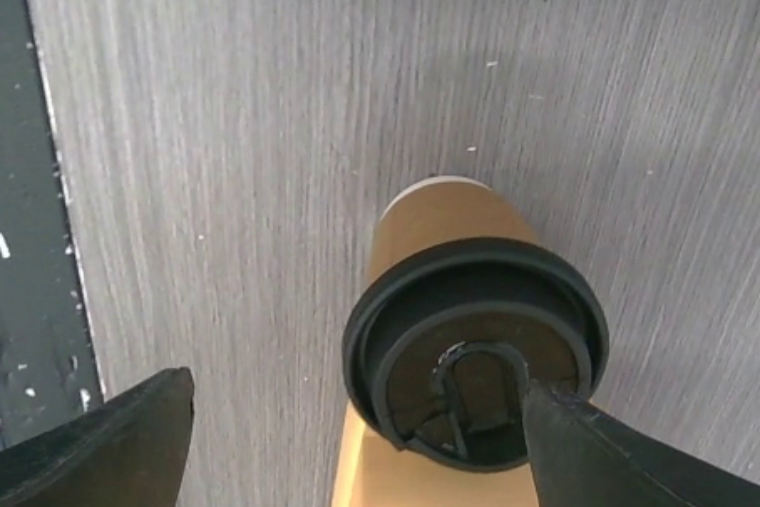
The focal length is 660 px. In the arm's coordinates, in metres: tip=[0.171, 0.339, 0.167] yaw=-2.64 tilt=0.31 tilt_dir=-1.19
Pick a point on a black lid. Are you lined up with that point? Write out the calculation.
Black lid: at (477, 318)
Where the gripper would land: (348, 162)
Offset right in the image ≈ 0.038 m
Offset up in the image ≈ -0.013 m
Image right, in the arm's axes = (cos(yaw), sin(yaw)) = (cos(-2.64), sin(-2.64)) = (-0.877, -0.481)
Image up, in the arm's axes = (-sin(yaw), cos(yaw)) = (0.481, -0.877)
Move = offset right × image right + offset up × image up = 0.038 × (-0.877, -0.481) + (-0.013) × (0.481, -0.877) = (-0.040, -0.007) m
New position = tip + move = (0.171, 0.339) + (-0.040, -0.007) = (0.131, 0.332) m
Length of the move = √((-0.040)² + (-0.007)²) = 0.041 m
Lined up (within 0.02 m)? 0.041 ≥ 0.02, so no
